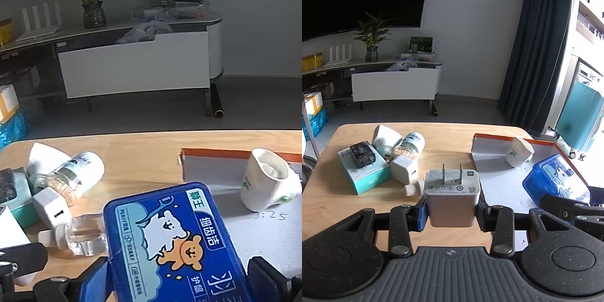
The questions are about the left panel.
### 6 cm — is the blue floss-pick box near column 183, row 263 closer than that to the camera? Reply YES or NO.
NO

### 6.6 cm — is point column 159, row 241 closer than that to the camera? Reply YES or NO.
NO

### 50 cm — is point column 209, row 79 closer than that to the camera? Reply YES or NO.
NO

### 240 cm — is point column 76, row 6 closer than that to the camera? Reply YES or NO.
YES

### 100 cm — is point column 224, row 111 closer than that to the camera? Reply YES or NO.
NO

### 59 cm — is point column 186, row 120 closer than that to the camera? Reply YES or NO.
NO

